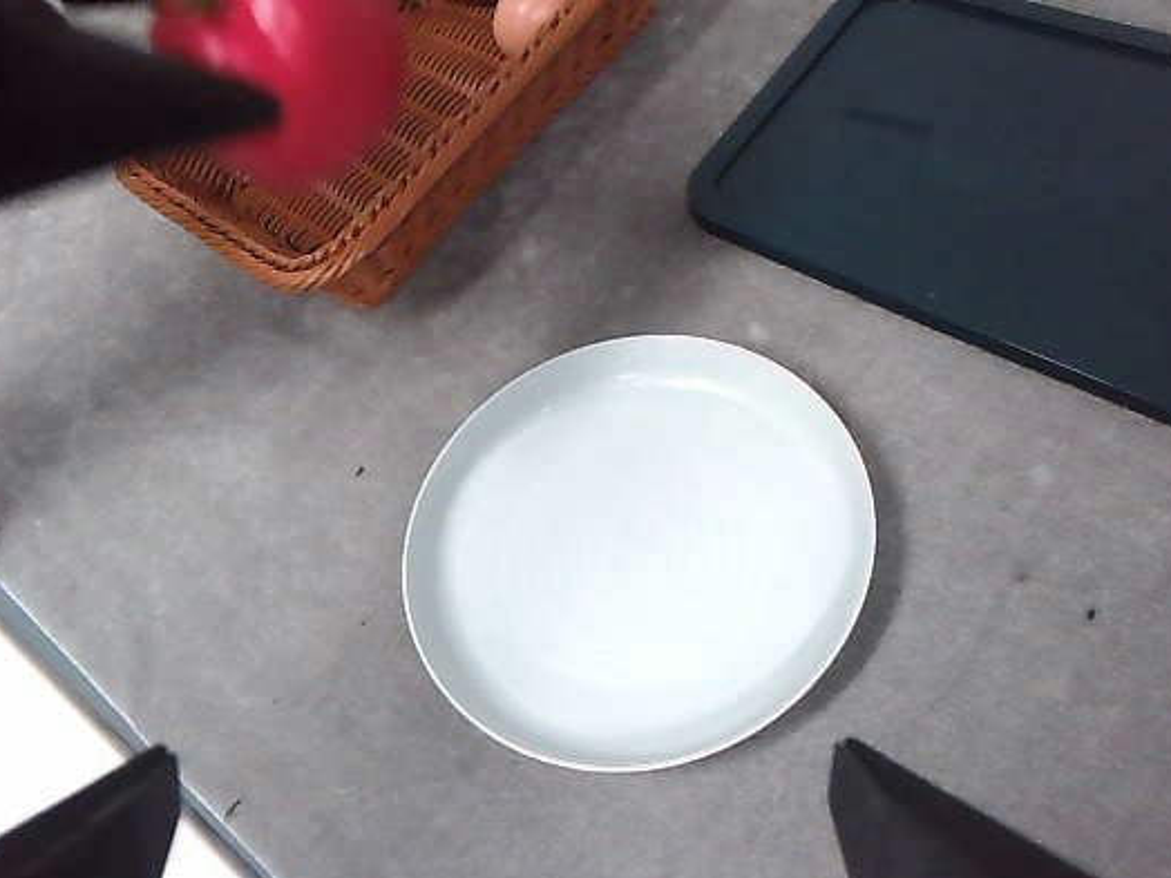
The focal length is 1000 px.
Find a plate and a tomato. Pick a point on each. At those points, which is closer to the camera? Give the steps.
Plate: pixel (642, 548), depth ≈ 40.3 cm
Tomato: pixel (289, 68), depth ≈ 29.1 cm
Compare the depths: 29.1 < 40.3
Answer: tomato
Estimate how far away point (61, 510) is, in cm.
52.4
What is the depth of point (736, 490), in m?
0.399
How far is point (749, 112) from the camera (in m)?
0.476
